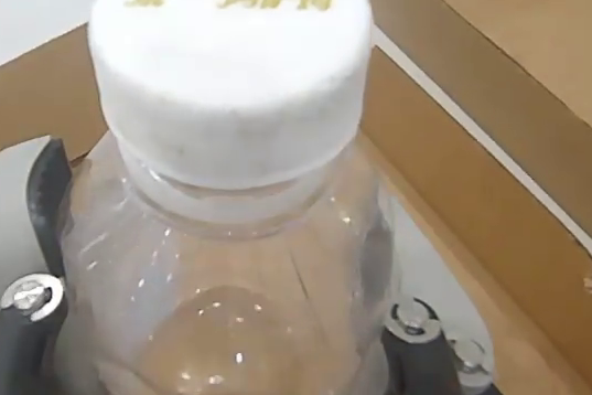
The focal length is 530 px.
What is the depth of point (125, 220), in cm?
9.2
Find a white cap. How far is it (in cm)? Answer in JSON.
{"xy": [233, 43], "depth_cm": 6.6}
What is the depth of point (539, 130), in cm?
23.9
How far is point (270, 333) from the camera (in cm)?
8.8
